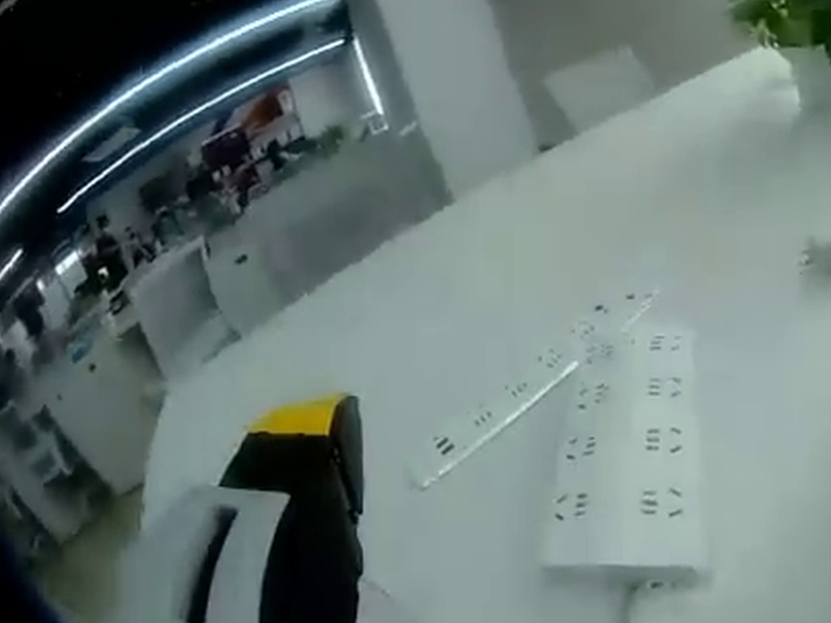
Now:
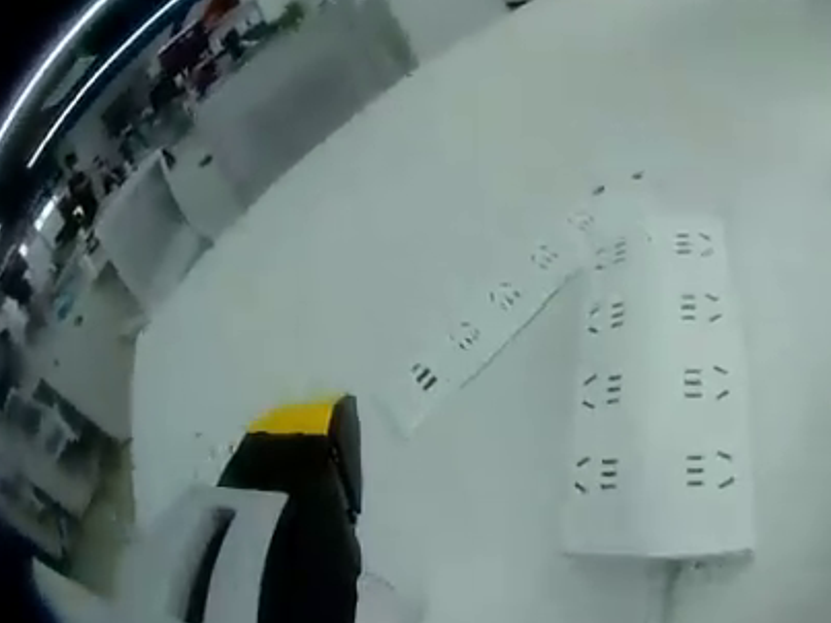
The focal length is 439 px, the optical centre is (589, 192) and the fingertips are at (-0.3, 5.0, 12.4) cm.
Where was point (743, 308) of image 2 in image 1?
[703, 389]
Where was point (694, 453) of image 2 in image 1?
[649, 490]
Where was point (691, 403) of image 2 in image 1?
[650, 453]
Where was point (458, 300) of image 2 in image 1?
[475, 389]
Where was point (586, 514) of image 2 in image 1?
[560, 536]
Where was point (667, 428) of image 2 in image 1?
[628, 471]
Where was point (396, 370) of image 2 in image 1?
[420, 439]
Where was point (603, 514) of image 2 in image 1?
[573, 535]
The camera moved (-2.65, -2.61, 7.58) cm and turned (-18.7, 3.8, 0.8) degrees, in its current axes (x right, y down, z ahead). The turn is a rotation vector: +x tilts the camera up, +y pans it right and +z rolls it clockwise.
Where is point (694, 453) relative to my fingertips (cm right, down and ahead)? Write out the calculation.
Match in image 1: (649, 490)
Lens distortion: too large to triangulate
Estimated depth ≈ 16.7 cm
Right of the camera ≈ 4.7 cm
Down from the camera ≈ 11.7 cm
From the fingertips = (right, down, depth) - fingertips = (4.7, 11.7, 16.7) - (-0.3, 5.0, 12.4) = (5.0, 6.7, 4.3) cm
Between the fingers? no
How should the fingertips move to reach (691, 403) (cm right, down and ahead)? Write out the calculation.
Match in image 1: (650, 453)
Lens distortion: too large to triangulate
Estimated depth ≈ 19.0 cm
Right of the camera ≈ 5.0 cm
Down from the camera ≈ 10.2 cm
From the fingertips = (right, down, depth) - fingertips = (5.0, 10.2, 19.0) - (-0.3, 5.0, 12.4) = (5.3, 5.2, 6.6) cm
Between the fingers? no
